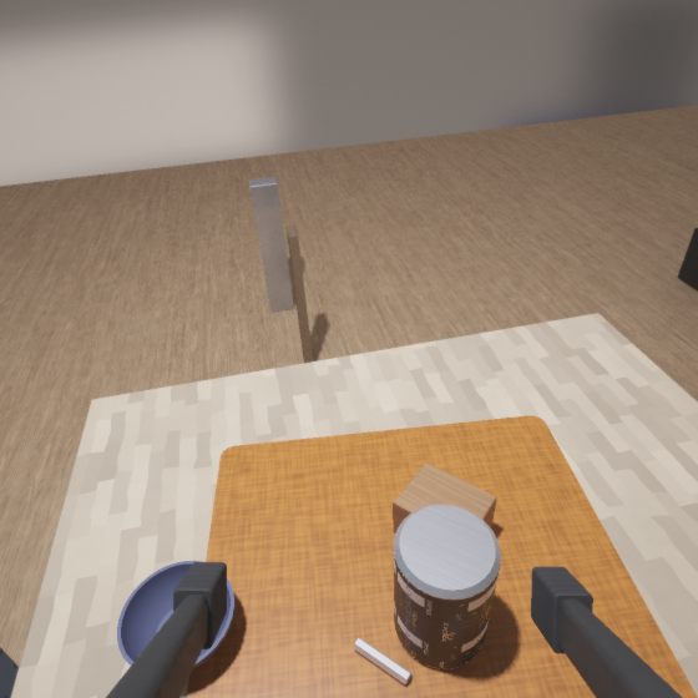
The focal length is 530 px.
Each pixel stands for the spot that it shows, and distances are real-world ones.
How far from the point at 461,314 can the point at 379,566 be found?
198.6 cm

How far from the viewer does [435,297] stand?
2.505m

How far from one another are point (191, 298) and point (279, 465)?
2.187 meters

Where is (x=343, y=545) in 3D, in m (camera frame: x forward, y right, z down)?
(0.497, -0.005, 0.184)

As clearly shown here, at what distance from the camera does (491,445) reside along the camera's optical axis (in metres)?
0.586

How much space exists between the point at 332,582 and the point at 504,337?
430 mm

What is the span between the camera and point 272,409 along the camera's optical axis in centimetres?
65.6

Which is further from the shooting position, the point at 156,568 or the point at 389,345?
the point at 389,345

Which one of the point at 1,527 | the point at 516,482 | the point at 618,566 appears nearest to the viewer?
the point at 618,566

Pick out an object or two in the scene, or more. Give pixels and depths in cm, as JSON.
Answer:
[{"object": "can", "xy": [444, 583], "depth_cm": 34.7}, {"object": "block", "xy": [441, 491], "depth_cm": 48.3}]

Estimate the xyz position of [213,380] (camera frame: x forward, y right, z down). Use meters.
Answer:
(0.707, -0.180, 0.042)

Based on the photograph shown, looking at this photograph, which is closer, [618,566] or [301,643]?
[301,643]

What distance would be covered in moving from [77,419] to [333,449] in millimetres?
1681

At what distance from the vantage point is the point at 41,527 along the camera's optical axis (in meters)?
1.577

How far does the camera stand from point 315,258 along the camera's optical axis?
2.892 meters

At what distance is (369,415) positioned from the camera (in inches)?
25.11

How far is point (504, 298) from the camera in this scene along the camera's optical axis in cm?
246.4

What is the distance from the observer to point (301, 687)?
402 mm
